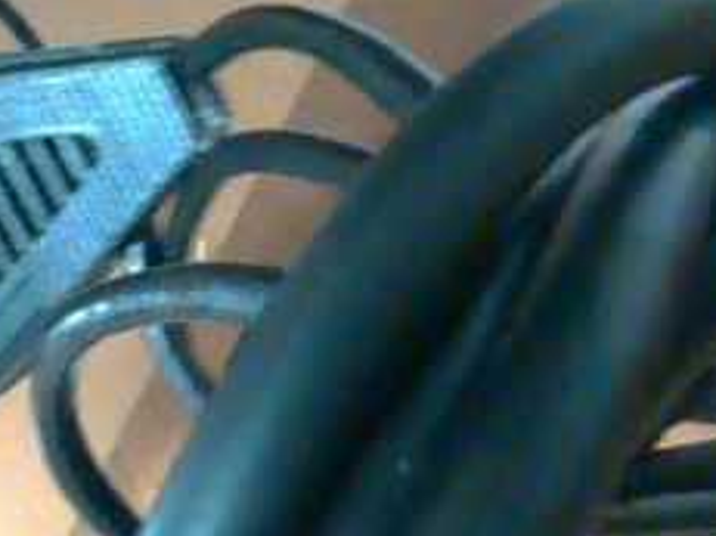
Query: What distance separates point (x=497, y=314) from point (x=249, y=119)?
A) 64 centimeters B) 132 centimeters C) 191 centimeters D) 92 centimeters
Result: D
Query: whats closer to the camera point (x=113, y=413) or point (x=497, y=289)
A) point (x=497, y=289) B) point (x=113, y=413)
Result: A
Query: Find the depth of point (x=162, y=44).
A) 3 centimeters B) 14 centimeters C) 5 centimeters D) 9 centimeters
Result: B
